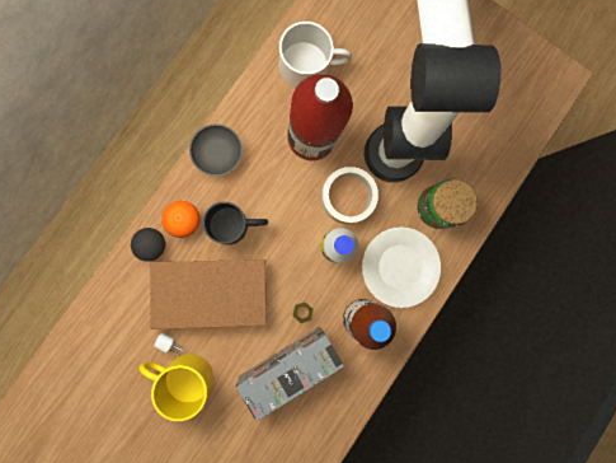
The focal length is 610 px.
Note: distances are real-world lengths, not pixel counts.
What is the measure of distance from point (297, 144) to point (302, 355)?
339 mm

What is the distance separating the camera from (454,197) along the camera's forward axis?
99.3 centimetres

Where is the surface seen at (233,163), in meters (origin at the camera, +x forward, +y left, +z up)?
(1.073, 0.131, 0.119)

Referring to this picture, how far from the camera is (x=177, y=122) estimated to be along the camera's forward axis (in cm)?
180.3

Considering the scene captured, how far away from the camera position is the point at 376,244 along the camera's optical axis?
1081 millimetres

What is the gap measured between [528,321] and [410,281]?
230 mm

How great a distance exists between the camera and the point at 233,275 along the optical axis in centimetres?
102.6

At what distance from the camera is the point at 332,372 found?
99.2 centimetres

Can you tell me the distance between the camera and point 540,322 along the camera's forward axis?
1060 mm

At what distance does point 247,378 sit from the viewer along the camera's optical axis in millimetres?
997

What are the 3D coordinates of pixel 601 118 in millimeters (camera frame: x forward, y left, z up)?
(1878, -920, 353)

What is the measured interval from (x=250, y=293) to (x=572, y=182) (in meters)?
0.769

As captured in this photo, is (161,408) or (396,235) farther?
(396,235)

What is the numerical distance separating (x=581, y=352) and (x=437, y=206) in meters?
0.305

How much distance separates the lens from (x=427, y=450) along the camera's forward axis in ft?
3.824

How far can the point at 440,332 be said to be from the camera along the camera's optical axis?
1522mm

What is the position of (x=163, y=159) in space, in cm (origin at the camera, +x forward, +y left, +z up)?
(179.6, 42.0, 20.9)

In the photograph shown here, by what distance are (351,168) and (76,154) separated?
89.5 centimetres

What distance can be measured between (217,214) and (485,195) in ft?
1.589
